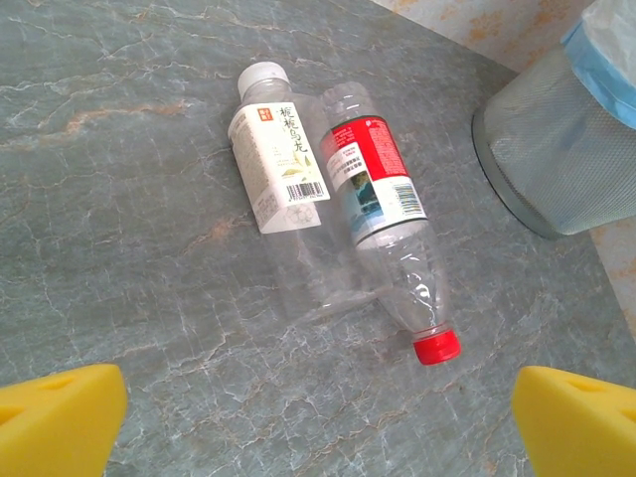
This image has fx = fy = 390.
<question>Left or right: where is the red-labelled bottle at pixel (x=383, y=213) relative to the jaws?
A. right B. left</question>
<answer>A</answer>
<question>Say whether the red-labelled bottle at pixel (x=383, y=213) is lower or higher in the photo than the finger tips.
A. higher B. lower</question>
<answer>A</answer>
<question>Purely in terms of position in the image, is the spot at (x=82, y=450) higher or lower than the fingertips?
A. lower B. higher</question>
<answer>A</answer>
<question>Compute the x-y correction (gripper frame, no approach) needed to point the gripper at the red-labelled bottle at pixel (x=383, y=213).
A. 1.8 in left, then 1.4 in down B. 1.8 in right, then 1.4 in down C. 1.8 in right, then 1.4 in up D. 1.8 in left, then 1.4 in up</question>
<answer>B</answer>
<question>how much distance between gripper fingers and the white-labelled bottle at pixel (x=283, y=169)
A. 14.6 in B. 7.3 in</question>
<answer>B</answer>
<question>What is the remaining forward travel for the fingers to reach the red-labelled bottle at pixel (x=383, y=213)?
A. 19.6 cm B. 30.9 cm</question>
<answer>A</answer>
